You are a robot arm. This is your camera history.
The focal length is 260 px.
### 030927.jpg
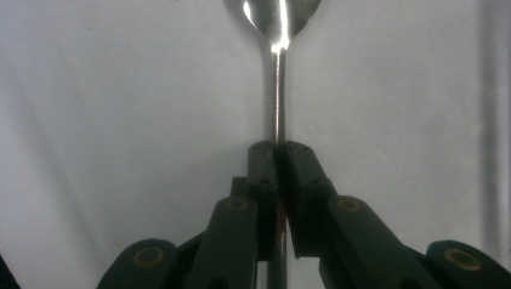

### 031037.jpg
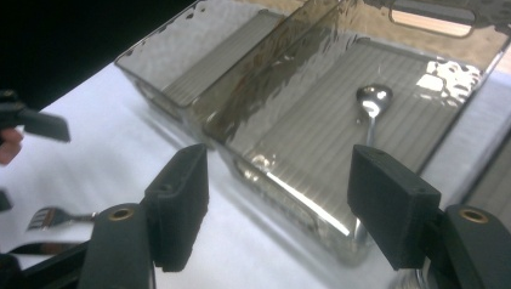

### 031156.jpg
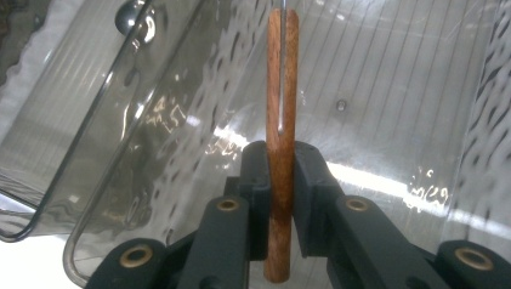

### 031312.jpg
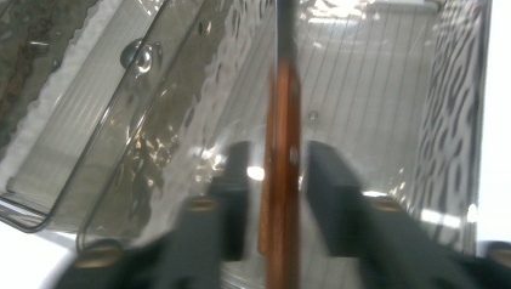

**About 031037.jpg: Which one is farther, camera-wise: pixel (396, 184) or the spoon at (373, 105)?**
The spoon at (373, 105)

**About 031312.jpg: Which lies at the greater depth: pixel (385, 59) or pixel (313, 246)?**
Pixel (385, 59)

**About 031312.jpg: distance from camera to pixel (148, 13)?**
29.3 centimeters

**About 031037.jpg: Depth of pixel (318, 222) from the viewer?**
17.2 centimeters

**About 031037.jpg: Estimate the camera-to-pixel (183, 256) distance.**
7.2 centimeters

